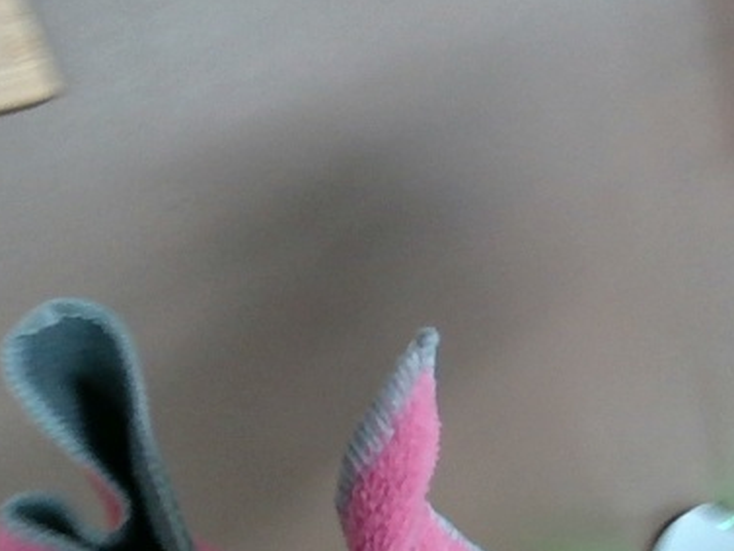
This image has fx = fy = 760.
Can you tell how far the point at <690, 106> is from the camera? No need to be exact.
80 cm
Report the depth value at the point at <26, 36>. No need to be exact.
43 cm
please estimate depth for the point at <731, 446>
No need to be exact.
87 cm
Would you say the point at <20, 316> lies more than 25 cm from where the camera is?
yes
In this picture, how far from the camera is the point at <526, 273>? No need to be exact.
66 cm
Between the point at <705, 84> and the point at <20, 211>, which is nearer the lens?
the point at <20, 211>
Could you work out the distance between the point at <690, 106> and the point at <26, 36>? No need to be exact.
64 cm
